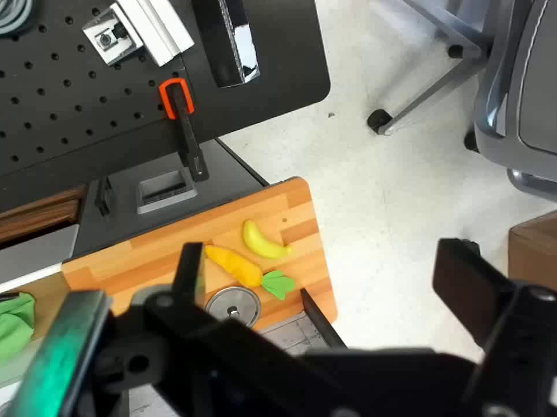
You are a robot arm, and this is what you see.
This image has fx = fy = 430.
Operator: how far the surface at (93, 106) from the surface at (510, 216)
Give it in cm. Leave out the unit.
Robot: 159.3
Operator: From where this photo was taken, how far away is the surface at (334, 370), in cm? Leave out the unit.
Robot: 9.0
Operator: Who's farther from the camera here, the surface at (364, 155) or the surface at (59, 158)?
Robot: surface at (364, 155)
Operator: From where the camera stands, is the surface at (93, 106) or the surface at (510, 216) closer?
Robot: surface at (93, 106)
